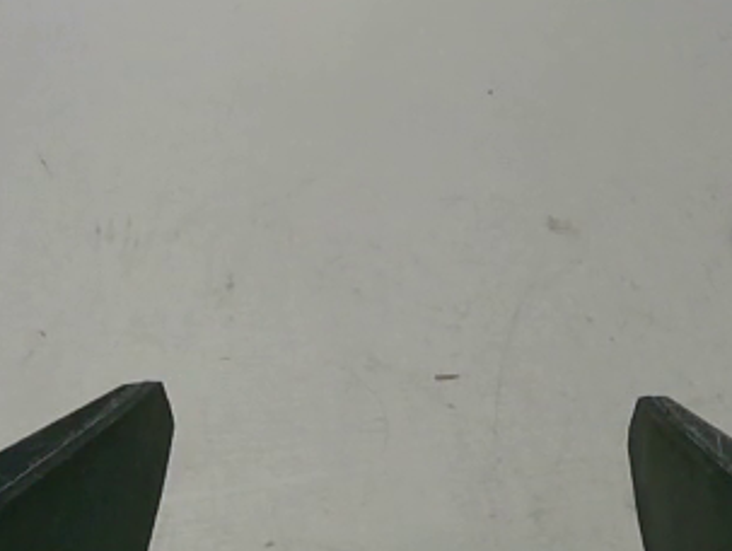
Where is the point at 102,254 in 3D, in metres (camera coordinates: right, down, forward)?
(-0.138, -0.010, 0.510)

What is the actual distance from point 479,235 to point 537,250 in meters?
0.034

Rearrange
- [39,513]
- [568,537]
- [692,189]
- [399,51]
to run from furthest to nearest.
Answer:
[399,51] > [692,189] > [568,537] > [39,513]

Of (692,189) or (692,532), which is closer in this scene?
(692,532)

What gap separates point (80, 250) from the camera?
511 millimetres

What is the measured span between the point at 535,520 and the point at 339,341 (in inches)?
5.23

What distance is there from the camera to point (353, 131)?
0.581 meters

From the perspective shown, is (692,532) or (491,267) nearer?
(692,532)

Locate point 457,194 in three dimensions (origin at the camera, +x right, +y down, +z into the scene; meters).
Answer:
(0.054, -0.047, 0.558)

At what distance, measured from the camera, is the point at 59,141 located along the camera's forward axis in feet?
1.824

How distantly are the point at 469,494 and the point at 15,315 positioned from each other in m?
0.241

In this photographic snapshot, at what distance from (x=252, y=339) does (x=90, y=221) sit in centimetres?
11.6

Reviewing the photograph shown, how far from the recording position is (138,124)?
570 mm

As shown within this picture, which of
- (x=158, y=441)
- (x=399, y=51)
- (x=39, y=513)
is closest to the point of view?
(x=39, y=513)

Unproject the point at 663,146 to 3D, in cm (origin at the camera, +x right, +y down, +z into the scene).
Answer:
(19.0, -8.2, 59.9)

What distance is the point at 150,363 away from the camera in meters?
0.472

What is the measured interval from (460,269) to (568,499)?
0.143m

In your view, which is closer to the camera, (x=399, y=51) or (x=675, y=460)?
(x=675, y=460)

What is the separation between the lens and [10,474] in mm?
106

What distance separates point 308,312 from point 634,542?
198 mm

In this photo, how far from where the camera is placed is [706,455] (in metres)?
0.110

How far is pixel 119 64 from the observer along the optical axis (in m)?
0.600

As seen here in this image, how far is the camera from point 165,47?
24.15 inches
